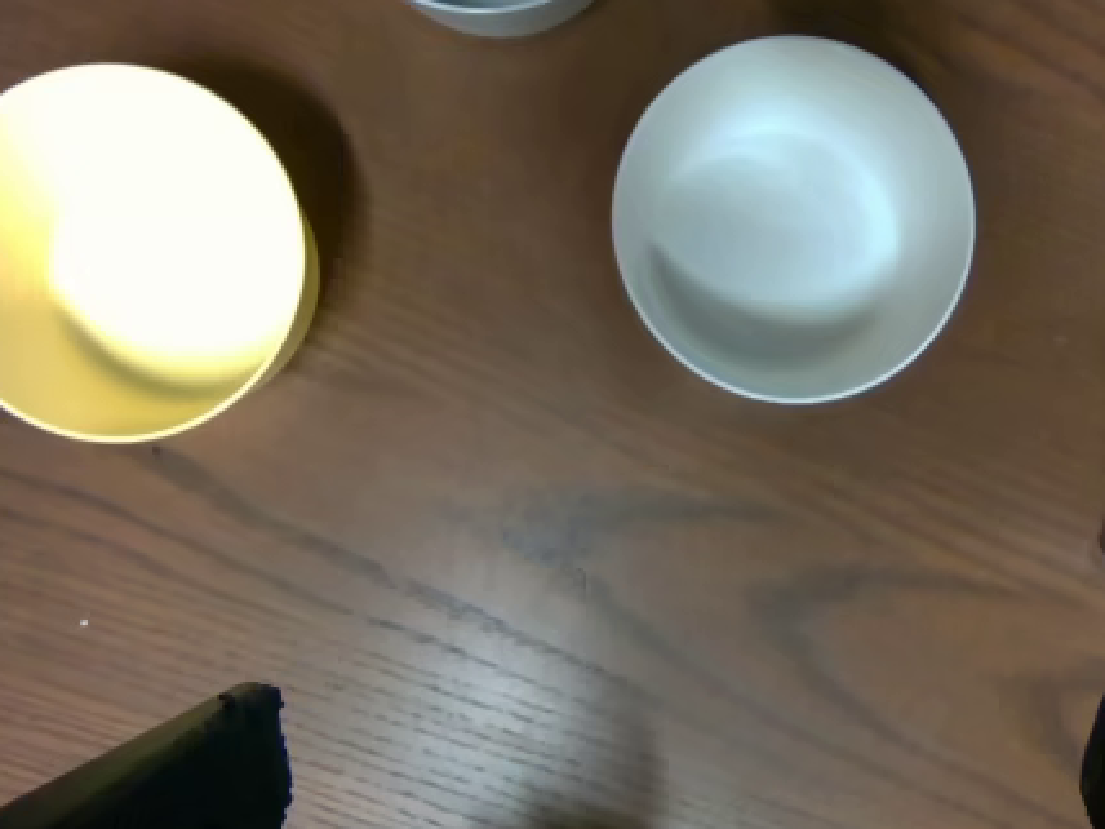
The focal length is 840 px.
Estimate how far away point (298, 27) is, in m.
0.308
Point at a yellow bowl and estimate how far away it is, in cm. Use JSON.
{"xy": [114, 241], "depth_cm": 30.3}
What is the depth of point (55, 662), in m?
0.309
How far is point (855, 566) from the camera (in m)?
0.324
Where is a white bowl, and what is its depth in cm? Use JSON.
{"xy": [791, 202], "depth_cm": 31.7}
